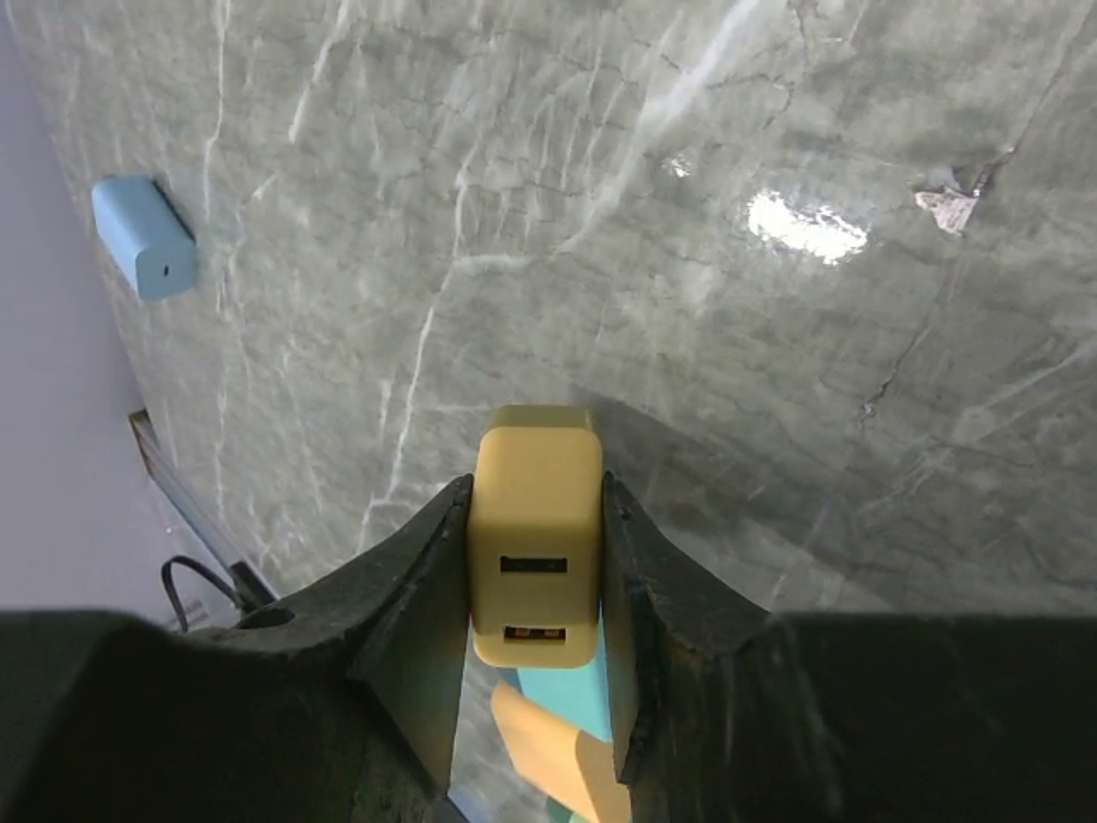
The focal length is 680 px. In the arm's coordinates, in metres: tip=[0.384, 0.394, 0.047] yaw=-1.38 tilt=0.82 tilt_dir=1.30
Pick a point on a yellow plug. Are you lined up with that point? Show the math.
Yellow plug: pixel (535, 515)
Spot straight below the gripper: (620, 440)
Offset right in the image ≈ 0.016 m, after correcting for the viewing angle (in raw pixels, the point is left of the landing spot)
Offset up in the image ≈ 0.012 m, after correcting for the viewing angle (in raw pixels, the point is below the landing spot)
Image right, in the arm's axes = (cos(yaw), sin(yaw)) = (cos(-1.38), sin(-1.38)) = (0.190, -0.982)
Image up, in the arm's axes = (-sin(yaw), cos(yaw)) = (0.982, 0.190)
Move = offset right × image right + offset up × image up = 0.016 × (0.190, -0.982) + 0.012 × (0.982, 0.190) = (0.015, -0.013) m
Goal = tip + move = (0.384, 0.394) + (0.015, -0.013) = (0.399, 0.381) m
Length of the move = √(0.015² + (-0.013)²) = 0.01985 m
Lined up (within 0.02 m)? 0.01985 < 0.02, so yes
